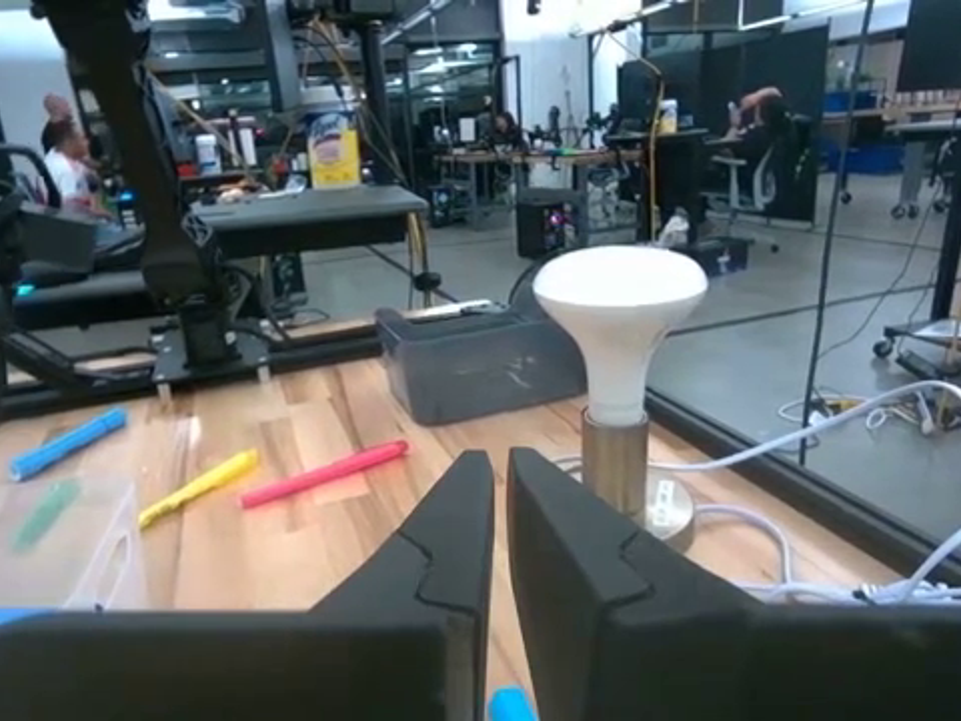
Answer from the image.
### I want to know the distance between the gripper fingertips and the slim pink plastic marker near (389,451).
(A) 0.423m
(B) 0.662m
(C) 1.034m
(D) 0.271m
A

### How much does the wrist need to advance for the fingertips to be even with the lamp near (615,291)?
(A) 1.007m
(B) 0.232m
(C) 2.096m
(D) 0.484m
B

### Is the target, the lamp near (615,291), left or right of where the fingers are?
(A) left
(B) right
B

